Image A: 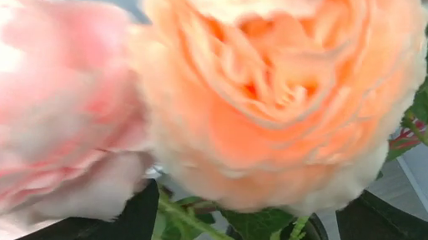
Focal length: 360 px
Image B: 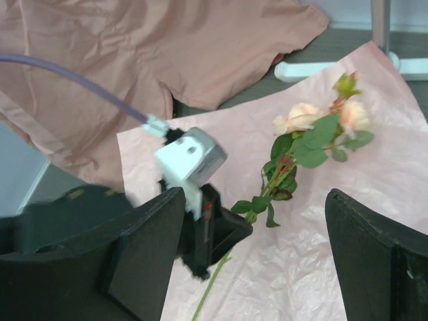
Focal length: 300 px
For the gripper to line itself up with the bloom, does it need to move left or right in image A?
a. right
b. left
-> b. left
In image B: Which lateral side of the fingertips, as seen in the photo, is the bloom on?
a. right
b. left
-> a. right
